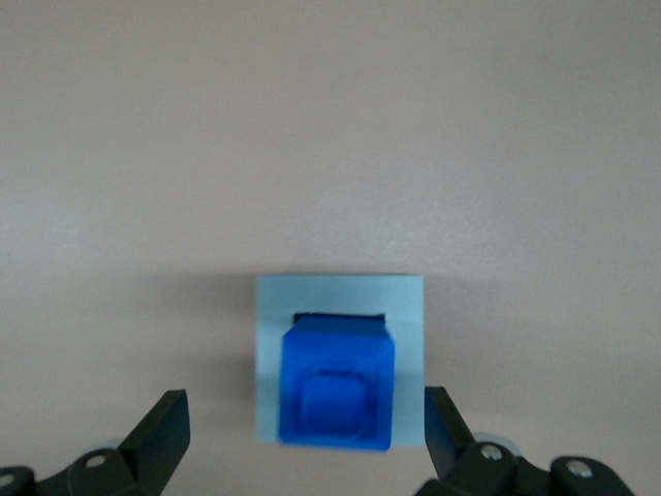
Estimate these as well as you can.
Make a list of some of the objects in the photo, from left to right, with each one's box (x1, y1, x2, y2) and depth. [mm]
light blue square base: [256, 275, 424, 446], 221 mm
blue plastic block: [279, 314, 395, 451], 156 mm

